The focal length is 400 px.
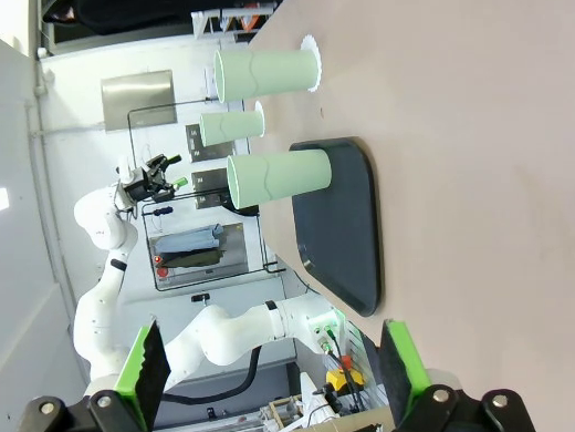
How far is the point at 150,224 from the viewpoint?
4182 mm

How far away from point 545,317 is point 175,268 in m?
4.35

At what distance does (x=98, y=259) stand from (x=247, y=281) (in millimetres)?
1704

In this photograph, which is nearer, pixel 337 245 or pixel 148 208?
pixel 337 245

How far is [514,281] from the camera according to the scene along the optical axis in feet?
1.00

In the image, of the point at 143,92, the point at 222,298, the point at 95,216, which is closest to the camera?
the point at 95,216

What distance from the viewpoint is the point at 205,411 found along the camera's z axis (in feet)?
16.07

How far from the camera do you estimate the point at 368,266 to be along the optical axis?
557mm

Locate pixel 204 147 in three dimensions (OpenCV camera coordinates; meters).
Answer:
(-0.903, -0.743, 4.260)

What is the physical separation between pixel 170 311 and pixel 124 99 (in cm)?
242.4

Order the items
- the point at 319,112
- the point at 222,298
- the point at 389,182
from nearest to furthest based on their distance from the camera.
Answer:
the point at 389,182 → the point at 319,112 → the point at 222,298

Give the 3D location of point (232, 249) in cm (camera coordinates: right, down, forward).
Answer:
(-61.7, 38.2, 450.1)

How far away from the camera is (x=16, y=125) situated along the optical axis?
309.5cm

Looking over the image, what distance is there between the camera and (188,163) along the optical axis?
422.8cm

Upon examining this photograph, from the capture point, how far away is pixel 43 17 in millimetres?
1945

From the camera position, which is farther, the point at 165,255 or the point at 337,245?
the point at 165,255

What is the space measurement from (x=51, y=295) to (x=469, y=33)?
13.777 feet

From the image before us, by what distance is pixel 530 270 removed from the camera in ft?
0.94

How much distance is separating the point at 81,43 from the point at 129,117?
1.06 m

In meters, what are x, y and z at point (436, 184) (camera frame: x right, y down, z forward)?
(0.155, -0.033, 0.398)

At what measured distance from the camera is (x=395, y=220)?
0.49m

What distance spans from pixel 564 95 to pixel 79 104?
4452 mm
